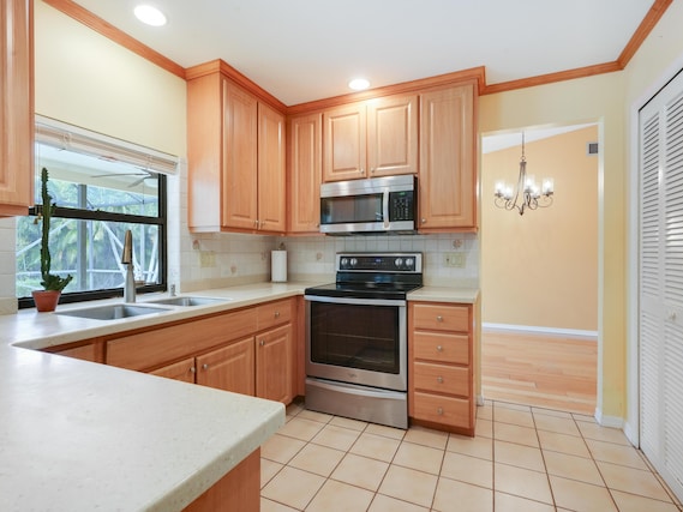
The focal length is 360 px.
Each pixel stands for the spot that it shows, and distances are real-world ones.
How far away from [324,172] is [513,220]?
10.6ft

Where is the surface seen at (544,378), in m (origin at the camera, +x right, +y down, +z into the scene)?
(1.78, 1.08, 3.18)

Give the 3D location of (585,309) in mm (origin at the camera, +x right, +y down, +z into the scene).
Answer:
(3038, 674, 4528)

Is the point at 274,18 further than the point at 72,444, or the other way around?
the point at 274,18

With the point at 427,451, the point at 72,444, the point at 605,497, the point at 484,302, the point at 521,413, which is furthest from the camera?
the point at 484,302

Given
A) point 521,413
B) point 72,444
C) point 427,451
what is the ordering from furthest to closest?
point 521,413 → point 427,451 → point 72,444

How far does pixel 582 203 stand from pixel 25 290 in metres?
5.39

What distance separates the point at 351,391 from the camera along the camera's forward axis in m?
2.40

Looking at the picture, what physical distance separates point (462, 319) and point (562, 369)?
193 centimetres

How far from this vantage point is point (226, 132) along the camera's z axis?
7.72 ft

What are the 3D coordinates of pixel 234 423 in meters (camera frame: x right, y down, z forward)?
(-0.17, 0.27, 0.57)

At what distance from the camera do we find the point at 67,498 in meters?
0.38

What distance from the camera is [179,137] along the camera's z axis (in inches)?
92.9

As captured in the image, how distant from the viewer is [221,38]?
6.64 ft

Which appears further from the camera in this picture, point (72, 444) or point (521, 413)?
point (521, 413)

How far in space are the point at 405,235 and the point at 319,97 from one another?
4.17 feet

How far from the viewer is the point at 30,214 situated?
5.69 feet

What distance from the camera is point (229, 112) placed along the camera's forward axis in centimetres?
238

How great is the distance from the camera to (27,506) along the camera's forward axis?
14.3 inches

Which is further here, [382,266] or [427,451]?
[382,266]

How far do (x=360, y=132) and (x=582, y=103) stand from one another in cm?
149

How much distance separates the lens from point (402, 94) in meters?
2.59

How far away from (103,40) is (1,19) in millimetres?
761
